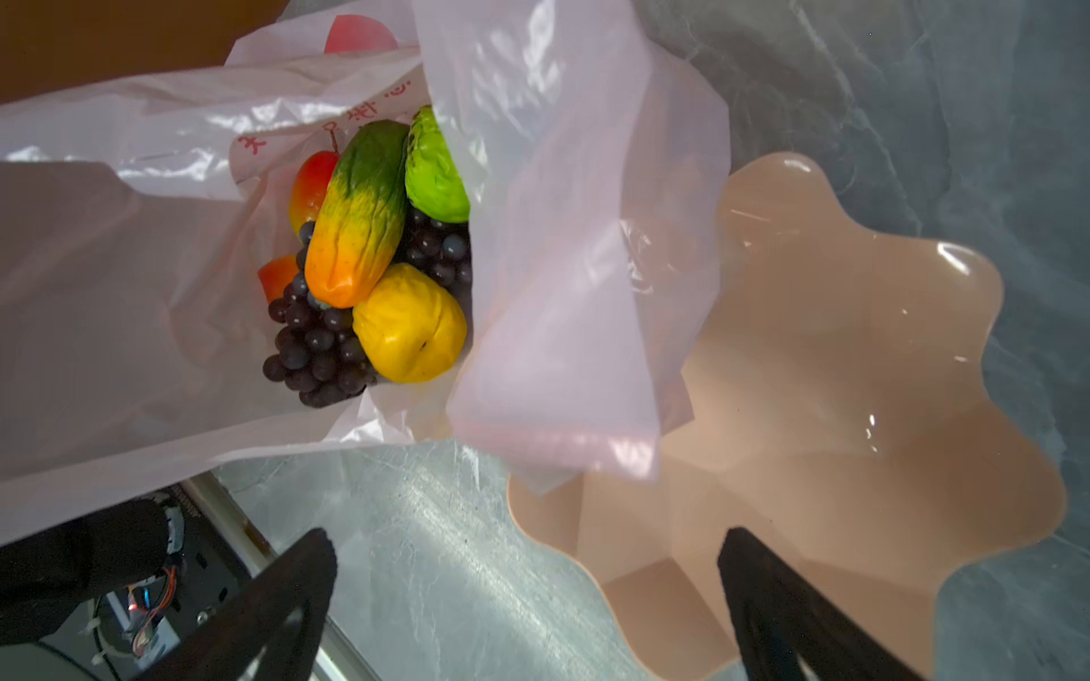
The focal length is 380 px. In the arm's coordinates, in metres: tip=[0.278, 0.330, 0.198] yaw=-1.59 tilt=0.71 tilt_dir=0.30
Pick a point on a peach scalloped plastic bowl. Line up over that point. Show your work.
Peach scalloped plastic bowl: pixel (855, 353)
Going straight down, the gripper lands at: (596, 461)
Offset right in the image ≈ 0.155 m
Offset up in the image ≈ 0.063 m
Image right, in the arm's axes = (cos(yaw), sin(yaw)) = (cos(-1.59), sin(-1.59)) = (-0.019, -1.000)
Image up, in the arm's axes = (-sin(yaw), cos(yaw)) = (1.000, -0.019)
Move = offset right × image right + offset up × image up = 0.155 × (-0.019, -1.000) + 0.063 × (1.000, -0.019) = (0.060, -0.156) m
New position = tip + move = (0.278, 0.330) + (0.060, -0.156) = (0.338, 0.174) m
Distance to move = √(0.060² + (-0.156)²) = 0.167 m
Lined up before the move (within 0.02 m)? 0.167 ≥ 0.02, so no
